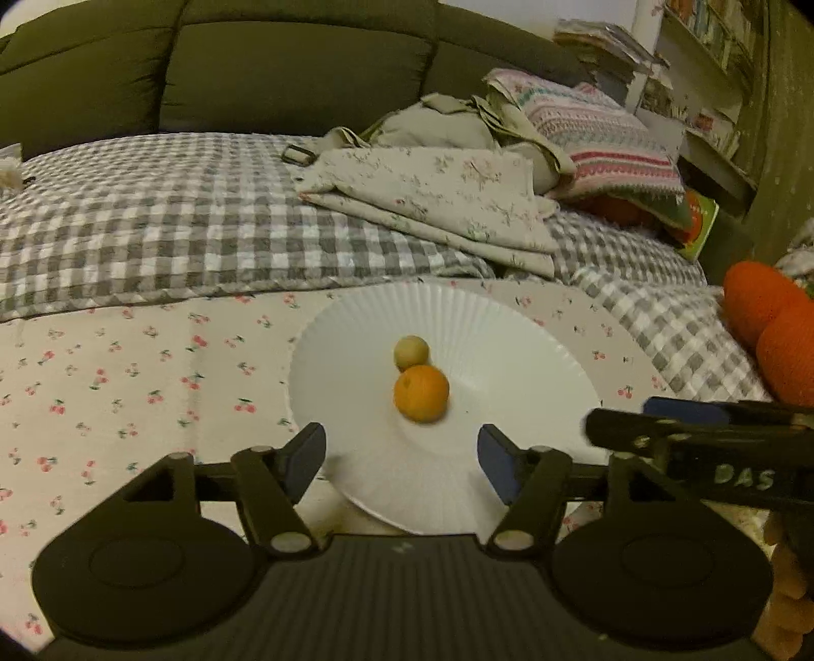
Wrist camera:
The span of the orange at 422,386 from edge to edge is 1.4 inches.
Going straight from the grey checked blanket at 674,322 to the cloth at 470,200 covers 11.7 inches.
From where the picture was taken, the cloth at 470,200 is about 18.6 inches away.
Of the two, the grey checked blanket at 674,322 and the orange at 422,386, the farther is the grey checked blanket.
